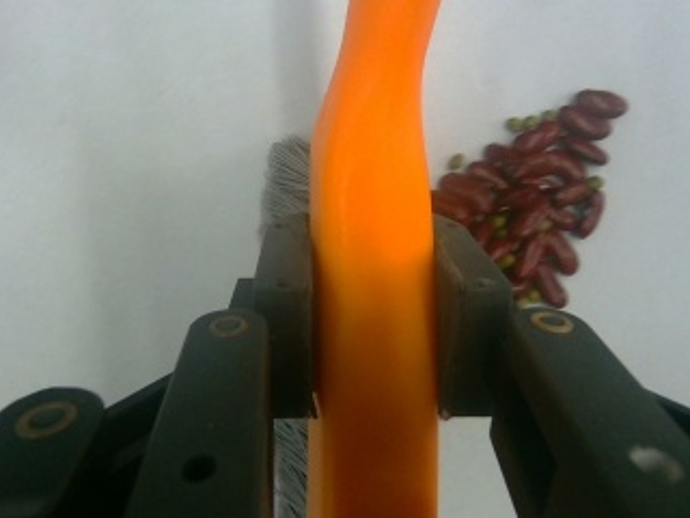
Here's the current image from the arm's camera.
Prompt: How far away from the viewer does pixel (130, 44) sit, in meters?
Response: 0.149m.

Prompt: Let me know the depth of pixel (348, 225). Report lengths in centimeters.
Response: 7.9cm.

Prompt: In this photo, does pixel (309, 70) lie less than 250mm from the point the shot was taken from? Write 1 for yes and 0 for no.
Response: 1

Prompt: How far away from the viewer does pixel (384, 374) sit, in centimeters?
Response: 7.9cm.

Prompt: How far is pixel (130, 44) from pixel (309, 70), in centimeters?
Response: 5.9cm.

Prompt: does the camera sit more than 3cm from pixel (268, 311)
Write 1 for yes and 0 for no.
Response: 1

